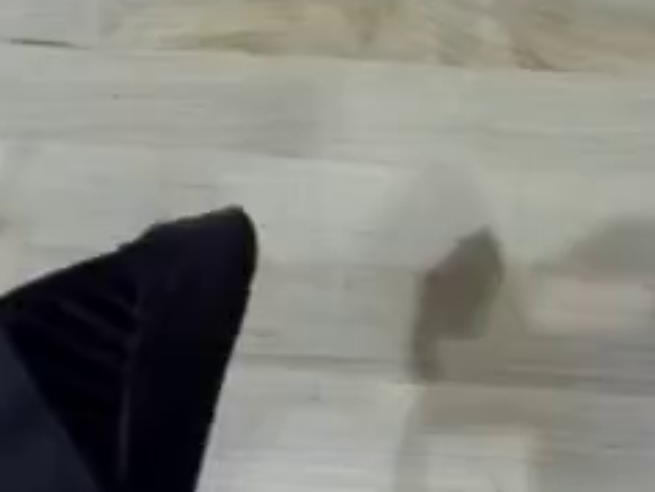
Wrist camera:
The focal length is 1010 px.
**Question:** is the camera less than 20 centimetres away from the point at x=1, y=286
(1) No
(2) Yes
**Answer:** 1

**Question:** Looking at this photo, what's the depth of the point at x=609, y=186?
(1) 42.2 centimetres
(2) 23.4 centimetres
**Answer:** 1

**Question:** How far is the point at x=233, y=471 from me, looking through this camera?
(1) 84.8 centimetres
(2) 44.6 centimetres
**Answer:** 2

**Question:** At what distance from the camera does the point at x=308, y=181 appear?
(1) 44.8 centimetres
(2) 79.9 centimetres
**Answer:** 1

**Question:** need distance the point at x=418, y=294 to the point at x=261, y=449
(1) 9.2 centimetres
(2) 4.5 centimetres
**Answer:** 1

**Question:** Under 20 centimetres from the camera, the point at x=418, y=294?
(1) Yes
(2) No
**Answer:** 2

